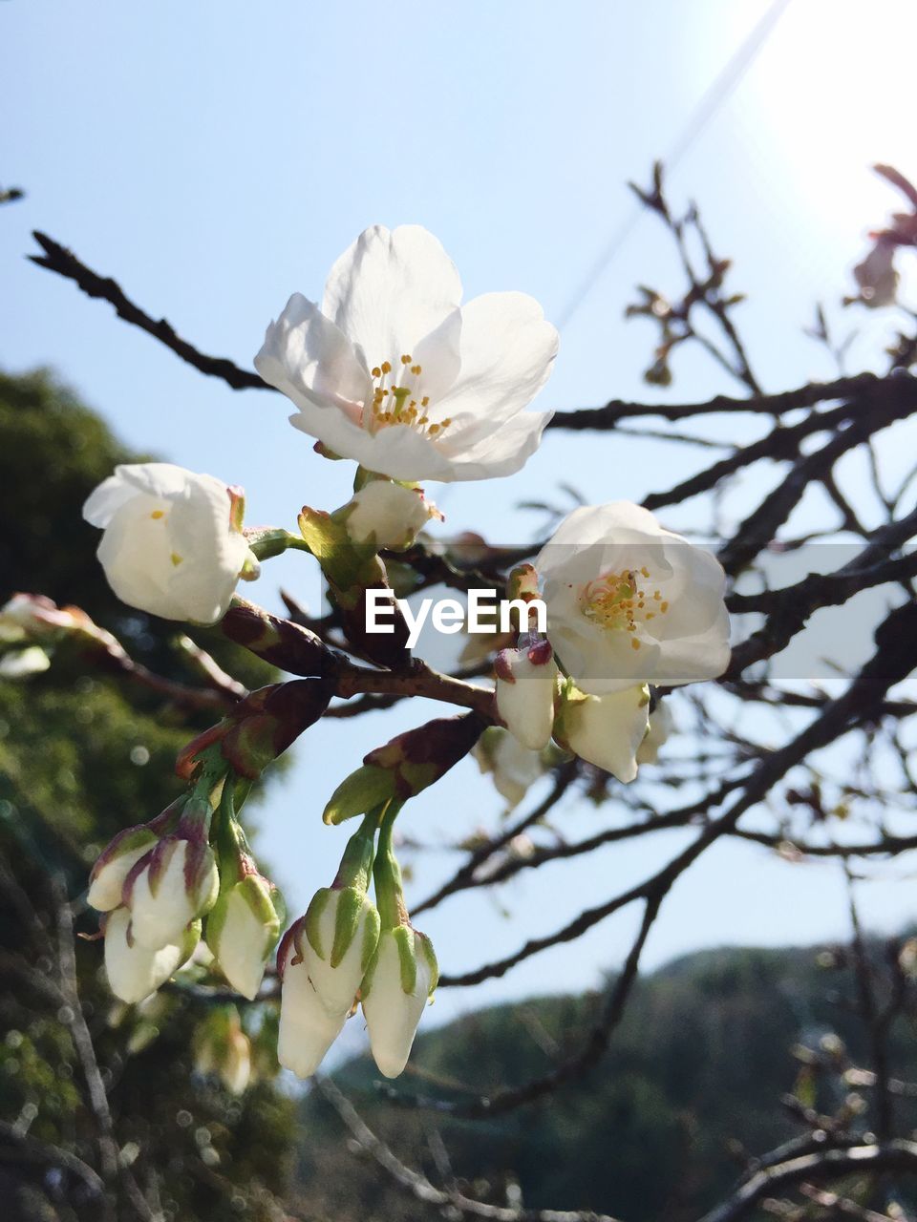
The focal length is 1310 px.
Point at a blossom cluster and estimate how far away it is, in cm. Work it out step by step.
Pixel: (544, 684)
Edges: (226, 1076), (501, 293)
Size in pixels = sqrt((501 - 226)**2 + (1076 - 293)**2) = 830 px
Physical size ~ 8.5 cm
Depth = focal length * physical size / size in pixels = 1310 * 8.5 / 830 = 13.4 cm
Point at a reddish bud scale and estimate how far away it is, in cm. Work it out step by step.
Pixel: (262, 726)
Edges: (179, 773), (332, 684)
Size in pixels = sqrt((332 - 179)**2 + (773 - 684)**2) = 177 px
Physical size ~ 1.8 cm
Depth = focal length * physical size / size in pixels = 1310 * 1.8 / 177 = 13.3 cm
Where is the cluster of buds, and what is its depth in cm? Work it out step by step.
Pixel: (202, 858)
Edges: (136, 1000), (280, 684)
Size in pixels = sqrt((280 - 136)**2 + (1000 - 684)**2) = 347 px
Physical size ~ 3.5 cm
Depth = focal length * physical size / size in pixels = 1310 * 3.5 / 347 = 13.2 cm
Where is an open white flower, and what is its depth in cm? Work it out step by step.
Pixel: (411, 365)
Edges: (282, 315), (548, 415)
Size in pixels = sqrt((548 - 282)**2 + (415 - 315)**2) = 284 px
Physical size ~ 3.3 cm
Depth = focal length * physical size / size in pixels = 1310 * 3.3 / 284 = 15.2 cm
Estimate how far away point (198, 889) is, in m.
0.126
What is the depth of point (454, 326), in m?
0.155
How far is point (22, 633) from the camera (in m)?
0.214
